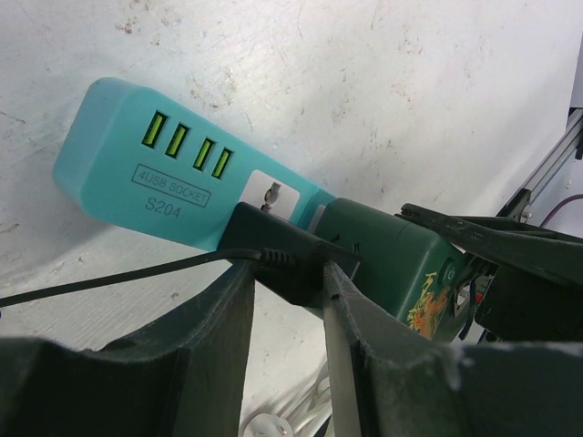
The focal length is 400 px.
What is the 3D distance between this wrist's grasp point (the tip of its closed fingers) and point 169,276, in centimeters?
7.6

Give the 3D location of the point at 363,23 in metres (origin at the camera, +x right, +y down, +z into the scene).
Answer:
(0.042, -0.114, 0.230)

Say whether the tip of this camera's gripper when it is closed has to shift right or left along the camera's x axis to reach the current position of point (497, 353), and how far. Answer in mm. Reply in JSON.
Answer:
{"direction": "right", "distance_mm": 19}

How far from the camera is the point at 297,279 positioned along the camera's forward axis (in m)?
0.15

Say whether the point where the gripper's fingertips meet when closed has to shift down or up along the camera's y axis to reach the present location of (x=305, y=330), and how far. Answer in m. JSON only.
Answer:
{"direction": "down", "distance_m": 0.064}

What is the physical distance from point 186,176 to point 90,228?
50mm

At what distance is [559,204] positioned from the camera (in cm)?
67.9

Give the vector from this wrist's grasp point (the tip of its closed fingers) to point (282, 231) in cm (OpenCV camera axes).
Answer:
(-0.2, -1.4, 0.8)

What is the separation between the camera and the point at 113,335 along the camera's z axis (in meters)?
0.19

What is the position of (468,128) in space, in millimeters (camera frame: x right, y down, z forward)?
(164, -83, 360)

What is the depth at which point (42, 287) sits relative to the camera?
15.9cm

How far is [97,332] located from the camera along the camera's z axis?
0.595 ft

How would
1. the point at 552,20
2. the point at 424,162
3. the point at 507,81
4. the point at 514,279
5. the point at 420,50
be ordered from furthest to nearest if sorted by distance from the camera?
the point at 552,20
the point at 507,81
the point at 424,162
the point at 420,50
the point at 514,279

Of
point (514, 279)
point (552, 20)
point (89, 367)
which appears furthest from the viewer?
point (552, 20)

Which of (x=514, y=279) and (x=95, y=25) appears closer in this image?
(x=95, y=25)

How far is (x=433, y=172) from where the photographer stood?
341mm

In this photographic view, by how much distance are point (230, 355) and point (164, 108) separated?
0.283 ft

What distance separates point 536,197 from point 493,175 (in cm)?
19.6

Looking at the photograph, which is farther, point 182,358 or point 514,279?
point 514,279

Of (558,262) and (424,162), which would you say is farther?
(424,162)

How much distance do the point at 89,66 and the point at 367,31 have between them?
0.16 meters

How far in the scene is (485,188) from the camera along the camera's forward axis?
433mm

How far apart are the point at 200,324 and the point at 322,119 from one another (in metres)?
0.17

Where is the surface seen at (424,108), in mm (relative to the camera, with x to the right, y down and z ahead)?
(102, -84, 300)

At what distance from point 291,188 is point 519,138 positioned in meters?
0.38

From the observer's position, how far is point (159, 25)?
0.16 meters

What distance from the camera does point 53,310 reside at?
0.541 ft
